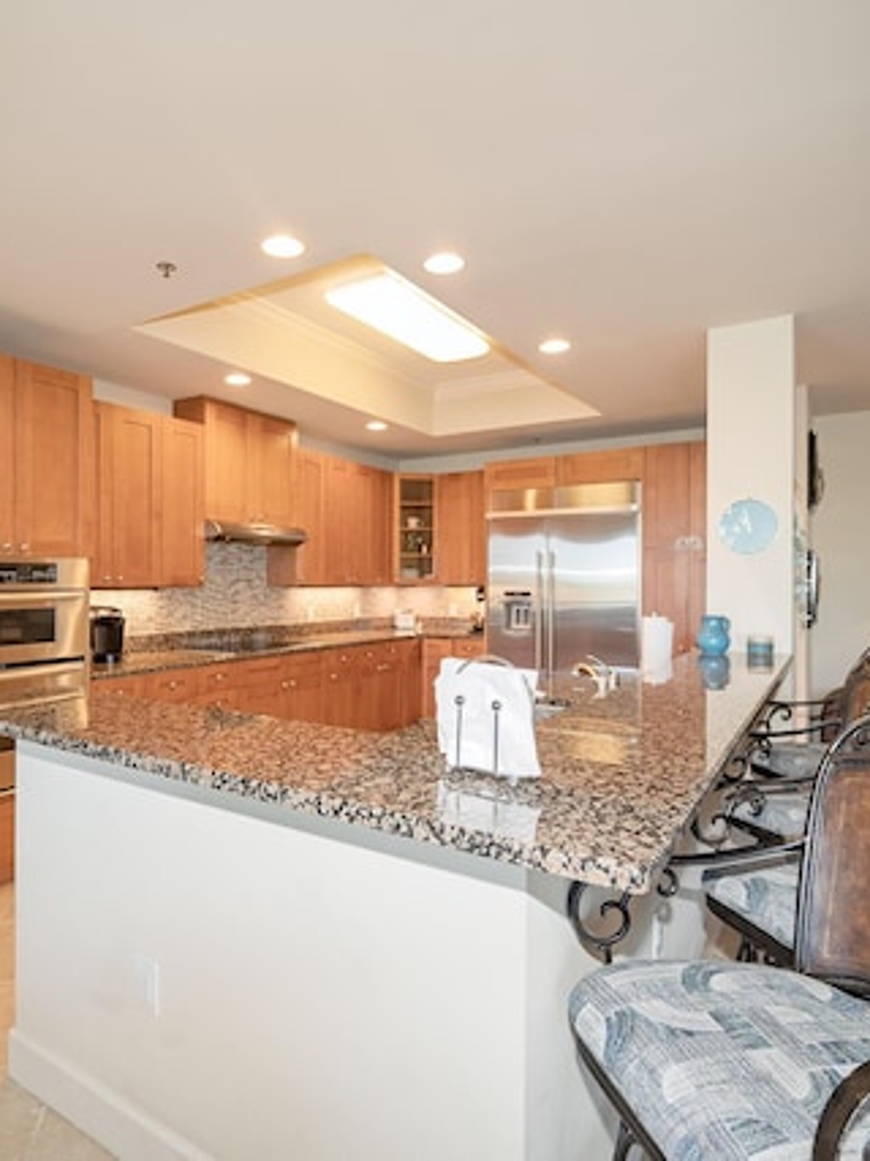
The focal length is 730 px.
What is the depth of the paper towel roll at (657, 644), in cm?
293.4
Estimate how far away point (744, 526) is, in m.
3.23
